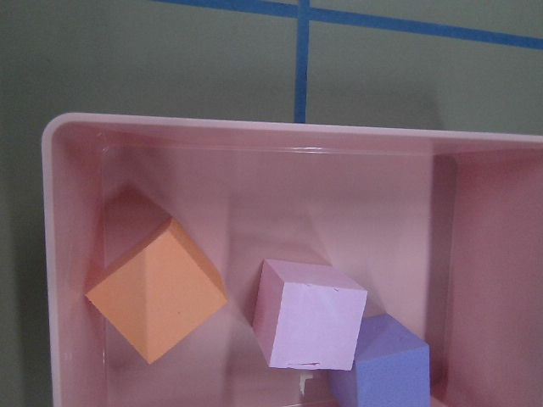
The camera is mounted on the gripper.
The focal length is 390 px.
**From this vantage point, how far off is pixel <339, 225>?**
Approx. 0.337 metres.

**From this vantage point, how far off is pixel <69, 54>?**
Approx. 0.274 metres.

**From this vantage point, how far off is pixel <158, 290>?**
Approx. 0.247 metres.

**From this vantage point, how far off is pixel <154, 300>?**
Approx. 0.248 metres.

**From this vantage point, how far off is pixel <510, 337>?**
Approx. 0.315 metres.

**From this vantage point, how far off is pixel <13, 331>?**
Approx. 0.285 metres.

